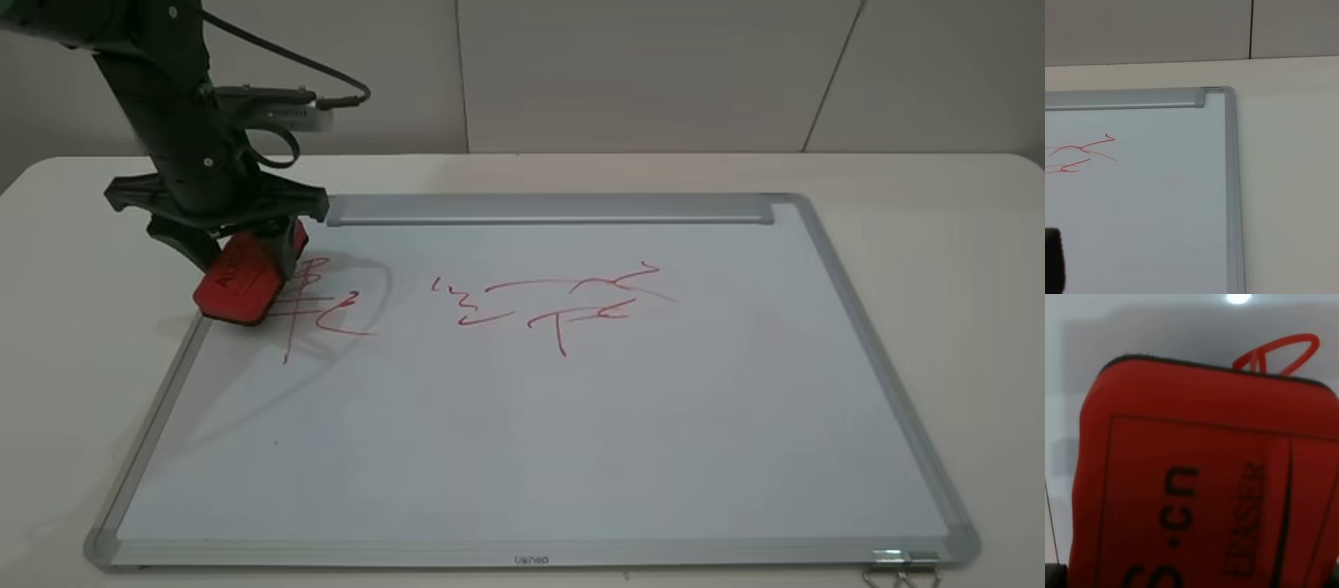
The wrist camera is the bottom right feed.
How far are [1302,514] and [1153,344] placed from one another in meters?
0.072

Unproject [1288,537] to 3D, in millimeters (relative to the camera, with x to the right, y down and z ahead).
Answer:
(20, 20, 82)

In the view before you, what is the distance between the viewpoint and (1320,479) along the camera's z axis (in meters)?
0.079

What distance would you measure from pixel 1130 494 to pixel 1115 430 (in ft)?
0.044

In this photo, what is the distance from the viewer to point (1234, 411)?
75mm

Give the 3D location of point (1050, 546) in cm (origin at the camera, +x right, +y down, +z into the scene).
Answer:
(-5.3, 4.0, 14.5)

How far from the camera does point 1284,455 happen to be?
0.254 feet

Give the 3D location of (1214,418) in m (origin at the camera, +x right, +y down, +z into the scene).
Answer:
(0.004, -0.004, 0.075)

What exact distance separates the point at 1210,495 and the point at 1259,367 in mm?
62

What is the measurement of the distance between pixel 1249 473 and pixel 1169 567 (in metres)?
0.026

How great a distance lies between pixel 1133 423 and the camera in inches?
2.88

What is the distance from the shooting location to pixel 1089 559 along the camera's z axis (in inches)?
3.18

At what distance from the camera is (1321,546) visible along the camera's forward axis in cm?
8.4

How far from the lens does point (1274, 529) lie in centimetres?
8.1

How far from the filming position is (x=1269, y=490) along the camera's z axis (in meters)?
0.079

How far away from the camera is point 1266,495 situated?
7.9cm

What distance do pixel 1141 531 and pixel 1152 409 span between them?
0.025 meters
